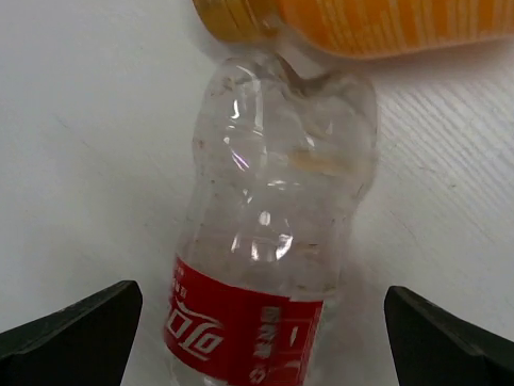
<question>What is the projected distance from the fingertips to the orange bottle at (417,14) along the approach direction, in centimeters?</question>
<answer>About 4.1 centimeters.</answer>
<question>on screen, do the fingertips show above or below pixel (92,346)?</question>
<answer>Above.</answer>
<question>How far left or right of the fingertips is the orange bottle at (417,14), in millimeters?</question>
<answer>Right: 44 millimeters.</answer>
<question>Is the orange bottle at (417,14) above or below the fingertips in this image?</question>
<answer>Above.</answer>
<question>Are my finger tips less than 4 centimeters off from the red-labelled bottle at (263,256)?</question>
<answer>Yes.</answer>
